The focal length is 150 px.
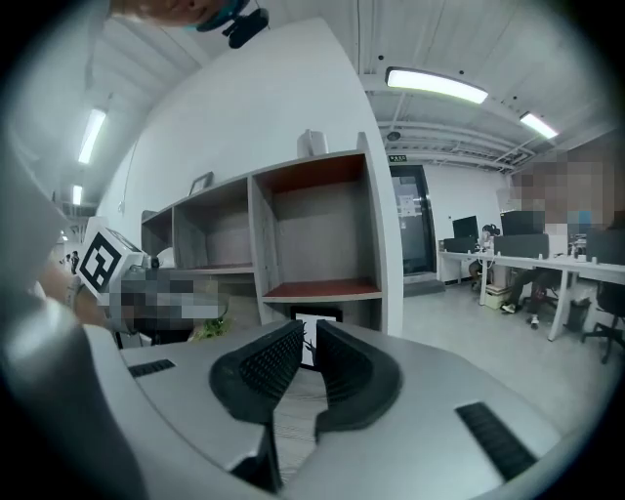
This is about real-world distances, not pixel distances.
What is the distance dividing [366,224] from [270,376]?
35.1cm

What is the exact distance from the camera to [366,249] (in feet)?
1.23

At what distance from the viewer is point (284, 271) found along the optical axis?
426 millimetres

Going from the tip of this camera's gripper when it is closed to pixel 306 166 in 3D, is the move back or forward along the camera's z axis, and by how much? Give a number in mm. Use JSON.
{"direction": "forward", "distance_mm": 183}

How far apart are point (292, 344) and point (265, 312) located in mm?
247

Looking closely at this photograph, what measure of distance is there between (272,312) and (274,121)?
62.2 centimetres

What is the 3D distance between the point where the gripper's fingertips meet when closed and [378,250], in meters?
0.21

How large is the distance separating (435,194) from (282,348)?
12.189 ft

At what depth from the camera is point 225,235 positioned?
18.45 inches

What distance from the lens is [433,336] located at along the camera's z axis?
4.112 feet

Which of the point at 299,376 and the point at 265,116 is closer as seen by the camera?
the point at 299,376

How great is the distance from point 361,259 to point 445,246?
313.3cm

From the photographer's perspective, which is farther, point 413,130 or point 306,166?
point 413,130

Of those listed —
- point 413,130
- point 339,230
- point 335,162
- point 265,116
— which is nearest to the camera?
point 335,162

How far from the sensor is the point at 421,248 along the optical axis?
2.66 m

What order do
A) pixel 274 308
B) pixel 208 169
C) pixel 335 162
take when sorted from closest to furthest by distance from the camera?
pixel 335 162
pixel 274 308
pixel 208 169

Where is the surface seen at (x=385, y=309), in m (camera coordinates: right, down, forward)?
(0.139, 0.116, 0.252)

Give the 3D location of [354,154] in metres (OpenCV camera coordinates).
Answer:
(0.084, -0.183, 0.254)

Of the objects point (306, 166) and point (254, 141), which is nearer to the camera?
point (306, 166)

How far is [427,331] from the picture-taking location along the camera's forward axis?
137.5 centimetres

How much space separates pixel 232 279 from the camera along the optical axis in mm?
454

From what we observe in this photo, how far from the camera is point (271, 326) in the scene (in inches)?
3.59

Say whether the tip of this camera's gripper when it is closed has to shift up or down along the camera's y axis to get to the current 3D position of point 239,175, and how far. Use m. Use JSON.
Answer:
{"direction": "up", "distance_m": 0.224}

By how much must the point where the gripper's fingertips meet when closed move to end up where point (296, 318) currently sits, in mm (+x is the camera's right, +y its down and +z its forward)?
(-39, 155, 302)

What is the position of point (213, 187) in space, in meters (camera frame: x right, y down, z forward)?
(-0.254, -0.155, 0.322)

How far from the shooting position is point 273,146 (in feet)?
1.41

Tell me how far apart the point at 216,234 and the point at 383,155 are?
60.7cm
